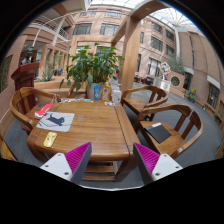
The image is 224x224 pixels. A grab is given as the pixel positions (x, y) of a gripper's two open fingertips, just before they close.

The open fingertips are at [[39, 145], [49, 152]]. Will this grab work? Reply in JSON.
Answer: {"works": false, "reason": "misses"}

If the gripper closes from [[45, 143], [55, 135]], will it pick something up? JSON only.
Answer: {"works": false, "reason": "too_narrow"}

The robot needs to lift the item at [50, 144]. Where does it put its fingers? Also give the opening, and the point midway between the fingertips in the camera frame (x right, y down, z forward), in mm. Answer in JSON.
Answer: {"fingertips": [[45, 138], [55, 141]], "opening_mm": 76, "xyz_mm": [-330, 150, 360]}

